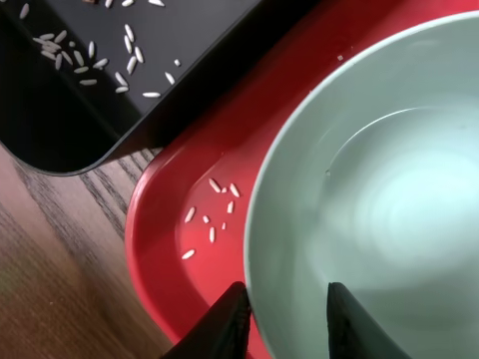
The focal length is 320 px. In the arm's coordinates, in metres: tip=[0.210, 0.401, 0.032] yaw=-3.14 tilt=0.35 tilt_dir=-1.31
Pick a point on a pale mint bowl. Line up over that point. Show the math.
Pale mint bowl: pixel (440, 199)
Where the gripper would land: (288, 288)
Gap right in the image: about 0.055 m
Gap up in the image: about 0.025 m
Image right, in the arm's axes = (cos(yaw), sin(yaw)) = (cos(-3.14), sin(-3.14)) = (-1.000, -0.002)
Image up, in the arm's axes = (-sin(yaw), cos(yaw)) = (0.002, -1.000)
Move = gap right * image right + gap up * image up = 0.055 * (-1.000, -0.002) + 0.025 * (0.002, -1.000) = (-0.055, -0.025) m
Goal = tip + move = (0.210, 0.401) + (-0.055, -0.025) = (0.155, 0.376) m
Length of the move = sqrt((-0.055)^2 + (-0.025)^2) = 0.060 m
Lined up already (within 0.02 m)? 0.060 >= 0.02, so no
